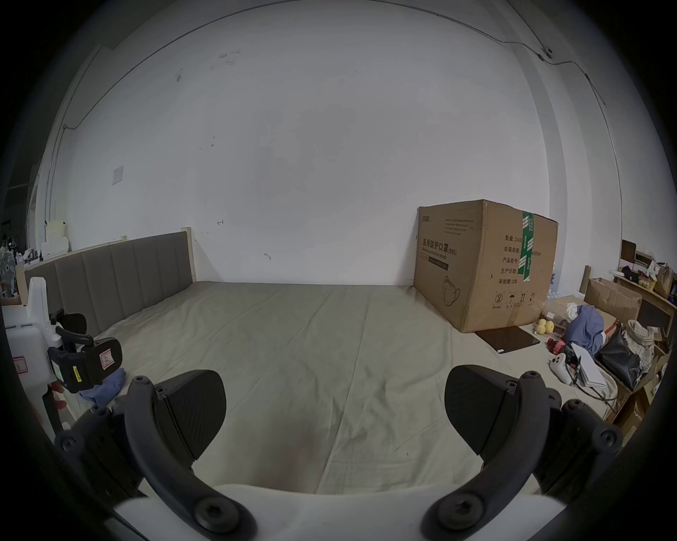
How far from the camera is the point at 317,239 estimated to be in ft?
3.824

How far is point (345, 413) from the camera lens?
1.155ft

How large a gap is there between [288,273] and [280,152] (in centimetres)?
74.6

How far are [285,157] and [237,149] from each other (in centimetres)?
34.2

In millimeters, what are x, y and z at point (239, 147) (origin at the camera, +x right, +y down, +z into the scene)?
(-630, -787, 1014)

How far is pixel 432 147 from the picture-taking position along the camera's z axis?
1008 millimetres

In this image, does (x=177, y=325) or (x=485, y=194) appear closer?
(x=177, y=325)

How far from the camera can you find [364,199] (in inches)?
43.72

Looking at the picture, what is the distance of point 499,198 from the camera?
1.072m

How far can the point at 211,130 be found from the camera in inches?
38.00

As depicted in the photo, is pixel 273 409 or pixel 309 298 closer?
pixel 273 409

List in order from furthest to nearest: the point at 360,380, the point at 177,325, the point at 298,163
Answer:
the point at 298,163
the point at 177,325
the point at 360,380

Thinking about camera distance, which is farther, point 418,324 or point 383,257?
point 383,257

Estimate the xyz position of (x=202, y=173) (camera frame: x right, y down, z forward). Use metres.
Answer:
(-0.911, -0.653, 1.043)

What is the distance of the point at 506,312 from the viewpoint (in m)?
0.628

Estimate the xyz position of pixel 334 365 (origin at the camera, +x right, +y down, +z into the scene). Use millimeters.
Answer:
(-11, 256, 508)

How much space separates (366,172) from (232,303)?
3.313 ft

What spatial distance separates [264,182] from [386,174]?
2.370 ft

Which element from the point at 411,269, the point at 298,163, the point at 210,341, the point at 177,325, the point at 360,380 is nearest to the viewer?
the point at 360,380

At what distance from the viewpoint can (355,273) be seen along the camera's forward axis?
121.5cm

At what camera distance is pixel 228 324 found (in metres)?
0.678

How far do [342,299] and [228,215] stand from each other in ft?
2.902

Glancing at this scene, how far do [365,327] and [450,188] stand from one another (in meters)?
1.017
